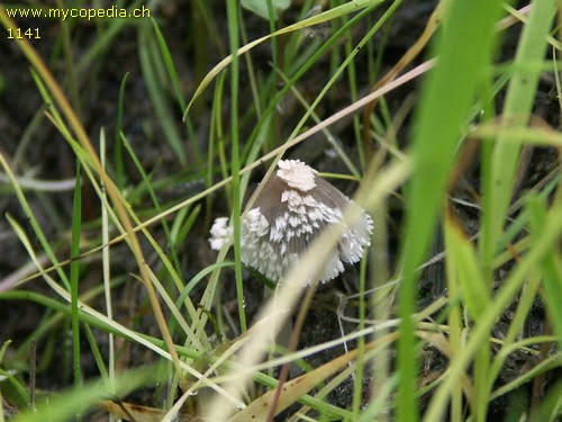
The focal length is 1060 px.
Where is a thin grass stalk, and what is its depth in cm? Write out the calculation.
Location: (107, 274)
Edge pixels: (103, 132), (114, 419)
Size in pixels = sqrt((114 - 103)**2 + (419 - 132)**2) = 287 px
Actual size ~ 4.9 cm
Depth = focal length * actual size / size in pixels = 1060 * 4.9 / 287 = 18.1 cm
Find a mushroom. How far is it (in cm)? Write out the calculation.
Location: (298, 223)
Edge pixels: (211, 230), (371, 220)
Size in pixels = sqrt((371 - 211)**2 + (230 - 220)**2) = 160 px
Actual size ~ 2.5 cm
Depth = focal length * actual size / size in pixels = 1060 * 2.5 / 160 = 16.6 cm
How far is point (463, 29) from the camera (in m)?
0.11
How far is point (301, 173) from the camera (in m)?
0.17
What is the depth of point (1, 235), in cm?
23.6
